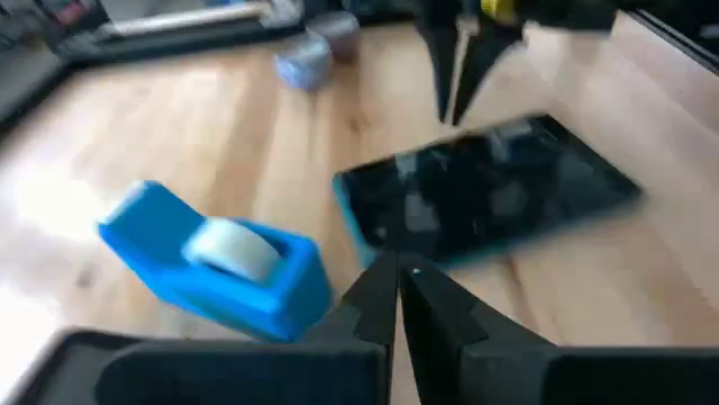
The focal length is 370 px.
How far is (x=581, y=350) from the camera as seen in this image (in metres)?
0.04

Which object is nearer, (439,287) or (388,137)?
(439,287)

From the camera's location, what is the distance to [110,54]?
0.52 metres

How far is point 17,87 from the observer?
0.47m

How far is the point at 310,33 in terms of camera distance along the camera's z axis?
42.5 cm

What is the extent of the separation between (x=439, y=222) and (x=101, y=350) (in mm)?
204

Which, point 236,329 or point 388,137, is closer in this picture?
point 236,329

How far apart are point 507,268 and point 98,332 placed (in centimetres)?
22.6

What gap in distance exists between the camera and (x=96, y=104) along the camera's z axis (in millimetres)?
448

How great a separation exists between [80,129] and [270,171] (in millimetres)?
264

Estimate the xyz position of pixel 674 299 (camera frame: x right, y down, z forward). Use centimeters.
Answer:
(17.0, 5.1, 19.5)

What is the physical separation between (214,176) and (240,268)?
169mm

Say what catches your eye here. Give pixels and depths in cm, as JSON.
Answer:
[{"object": "calculator", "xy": [506, 186], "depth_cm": 26.5}, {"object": "table", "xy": [573, 287], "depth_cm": 20.7}]

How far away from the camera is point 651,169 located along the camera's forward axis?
0.863 feet

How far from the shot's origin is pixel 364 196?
277 millimetres

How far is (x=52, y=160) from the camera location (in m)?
0.37

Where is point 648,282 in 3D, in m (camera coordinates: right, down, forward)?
(0.162, 0.044, 0.203)

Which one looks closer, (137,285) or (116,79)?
(137,285)
